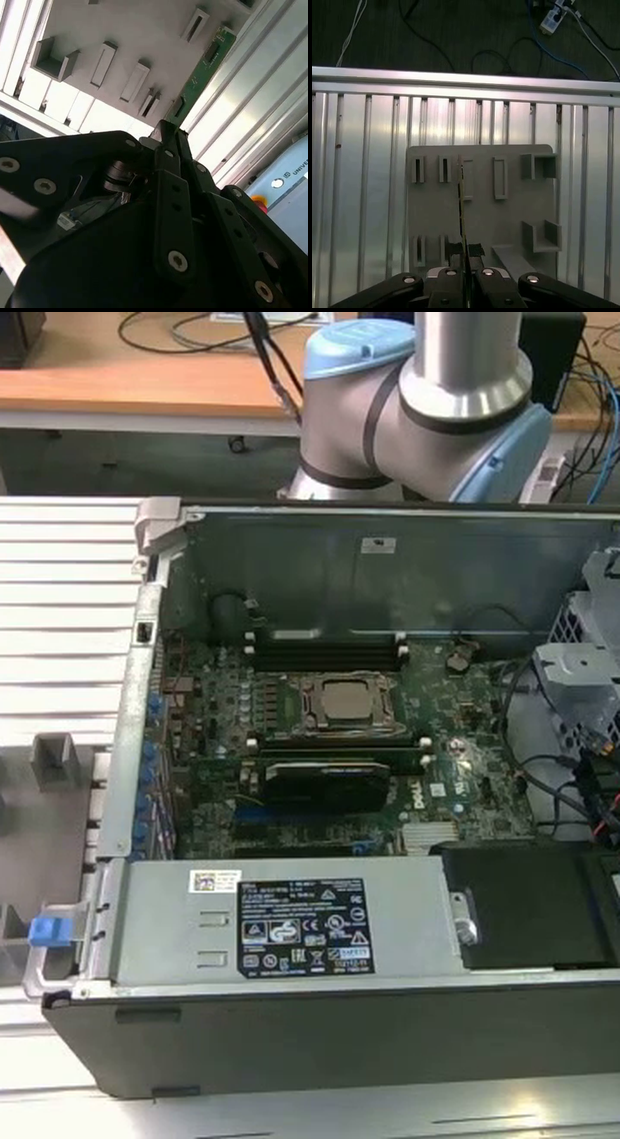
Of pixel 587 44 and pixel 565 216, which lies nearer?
pixel 565 216

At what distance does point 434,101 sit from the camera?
367mm

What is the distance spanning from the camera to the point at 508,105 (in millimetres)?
383

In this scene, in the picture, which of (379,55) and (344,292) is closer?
(344,292)

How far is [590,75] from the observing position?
4.299 feet

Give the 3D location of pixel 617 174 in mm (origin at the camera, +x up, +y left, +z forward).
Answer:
(-30, -226, 392)

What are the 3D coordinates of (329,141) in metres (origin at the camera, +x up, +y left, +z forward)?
(0.017, 0.195, 0.349)

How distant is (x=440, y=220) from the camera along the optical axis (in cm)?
35.1

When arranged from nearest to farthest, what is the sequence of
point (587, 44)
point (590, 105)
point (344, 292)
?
point (344, 292) < point (590, 105) < point (587, 44)

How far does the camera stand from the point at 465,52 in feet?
4.042

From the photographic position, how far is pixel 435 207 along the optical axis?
1.153 ft

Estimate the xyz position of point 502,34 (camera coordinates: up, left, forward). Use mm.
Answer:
(582, -175, 1255)

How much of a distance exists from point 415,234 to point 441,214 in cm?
4.5

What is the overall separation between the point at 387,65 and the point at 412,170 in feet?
3.307

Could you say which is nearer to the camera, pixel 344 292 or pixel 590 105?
pixel 344 292

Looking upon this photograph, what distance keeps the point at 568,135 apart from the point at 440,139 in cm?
19.1

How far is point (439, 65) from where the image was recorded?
3.991 feet

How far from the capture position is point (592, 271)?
38.0cm

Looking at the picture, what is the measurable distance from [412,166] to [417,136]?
49 millimetres

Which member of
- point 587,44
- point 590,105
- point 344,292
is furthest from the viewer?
point 587,44

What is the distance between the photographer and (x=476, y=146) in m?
0.363

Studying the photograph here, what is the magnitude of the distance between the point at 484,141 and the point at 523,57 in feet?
3.389

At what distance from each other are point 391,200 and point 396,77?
0.576 ft
